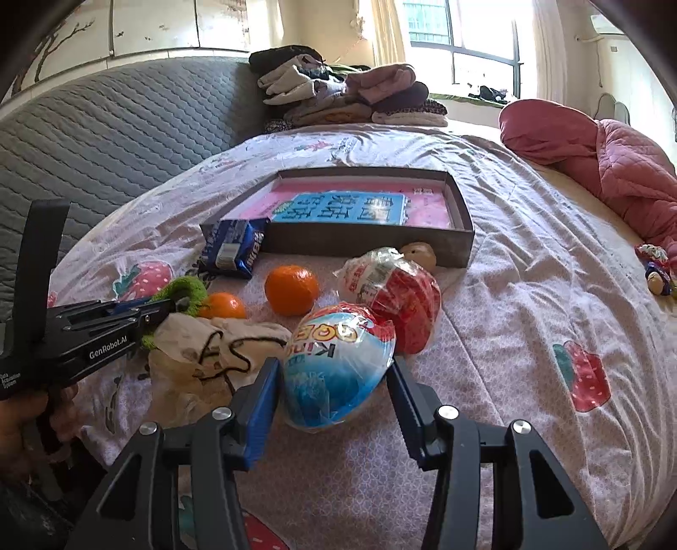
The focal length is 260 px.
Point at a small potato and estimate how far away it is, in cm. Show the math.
Position in the image: (418, 253)
Opposite edges: (406, 245), (436, 263)
Apparent span = √((436 − 406)² + (263 − 245)²) = 35 px
True span ≈ 2.9 cm
Depth = focal length × true span ÷ apparent span = 260 × 2.9 ÷ 35 = 21.5 cm
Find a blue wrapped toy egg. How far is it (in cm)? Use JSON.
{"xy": [338, 363], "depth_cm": 9.2}
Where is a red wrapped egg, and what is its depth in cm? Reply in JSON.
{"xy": [393, 291], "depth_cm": 14.6}
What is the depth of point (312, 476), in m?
0.108
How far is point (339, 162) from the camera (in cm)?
51.2
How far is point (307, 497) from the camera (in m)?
0.100
